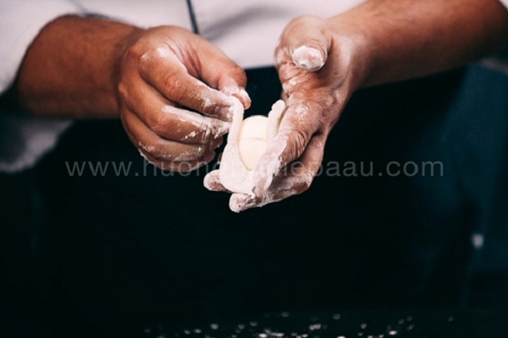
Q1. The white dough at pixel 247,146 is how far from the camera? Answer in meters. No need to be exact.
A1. 0.57 m

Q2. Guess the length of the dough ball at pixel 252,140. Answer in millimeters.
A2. 39 mm

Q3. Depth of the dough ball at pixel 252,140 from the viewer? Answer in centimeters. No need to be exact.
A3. 57 cm

